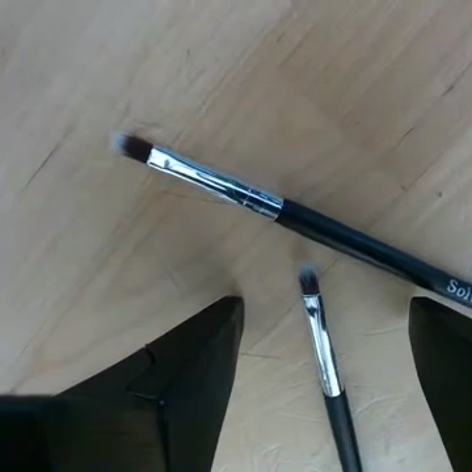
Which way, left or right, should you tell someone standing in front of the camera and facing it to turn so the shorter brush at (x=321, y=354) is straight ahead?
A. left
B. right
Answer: A. left
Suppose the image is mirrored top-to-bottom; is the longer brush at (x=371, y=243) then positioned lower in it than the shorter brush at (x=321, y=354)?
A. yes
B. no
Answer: A. yes
